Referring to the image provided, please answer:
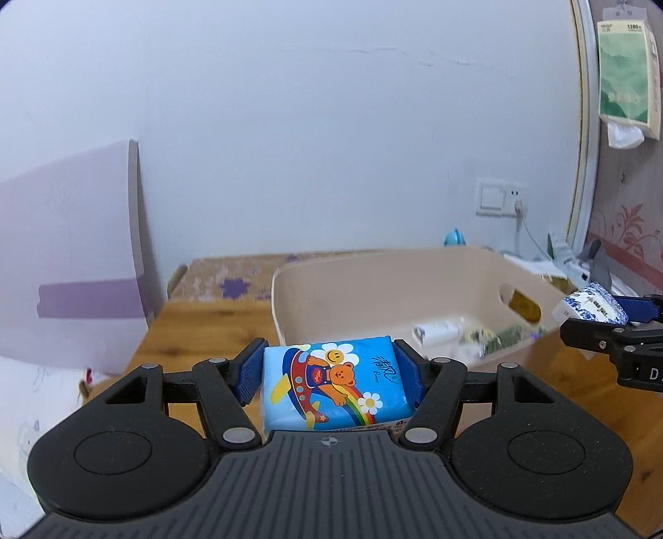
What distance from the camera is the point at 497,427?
5.8 centimetres

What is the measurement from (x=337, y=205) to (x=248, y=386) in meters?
0.580

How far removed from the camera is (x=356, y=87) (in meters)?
0.554

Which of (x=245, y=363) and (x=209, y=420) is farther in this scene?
(x=245, y=363)

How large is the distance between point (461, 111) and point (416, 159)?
0.165 meters

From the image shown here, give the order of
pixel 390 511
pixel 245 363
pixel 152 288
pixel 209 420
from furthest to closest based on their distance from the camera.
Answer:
pixel 152 288, pixel 245 363, pixel 209 420, pixel 390 511

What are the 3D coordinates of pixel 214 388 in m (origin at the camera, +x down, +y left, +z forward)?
(0.034, 0.034, 0.081)

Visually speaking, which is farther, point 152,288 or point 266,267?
point 152,288

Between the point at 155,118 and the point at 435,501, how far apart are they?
717 millimetres

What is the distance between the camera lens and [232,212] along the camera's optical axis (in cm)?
63.2

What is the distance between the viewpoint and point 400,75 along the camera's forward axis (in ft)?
1.804

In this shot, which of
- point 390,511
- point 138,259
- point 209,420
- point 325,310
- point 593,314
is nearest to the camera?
point 390,511

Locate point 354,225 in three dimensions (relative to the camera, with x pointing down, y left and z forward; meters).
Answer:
(-0.103, -0.053, 0.679)

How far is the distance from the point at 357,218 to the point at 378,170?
0.116 metres

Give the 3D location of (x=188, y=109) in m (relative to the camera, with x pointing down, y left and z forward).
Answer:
(-0.335, 0.293, 0.526)

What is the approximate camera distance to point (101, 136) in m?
0.505

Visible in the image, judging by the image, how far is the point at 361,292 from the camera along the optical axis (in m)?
0.381

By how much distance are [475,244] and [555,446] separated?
772mm

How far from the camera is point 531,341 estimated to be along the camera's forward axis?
7.98 inches

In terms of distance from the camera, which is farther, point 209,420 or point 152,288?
point 152,288

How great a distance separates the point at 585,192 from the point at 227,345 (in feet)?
3.322

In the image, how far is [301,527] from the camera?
37 millimetres

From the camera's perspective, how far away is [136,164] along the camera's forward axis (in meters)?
0.548
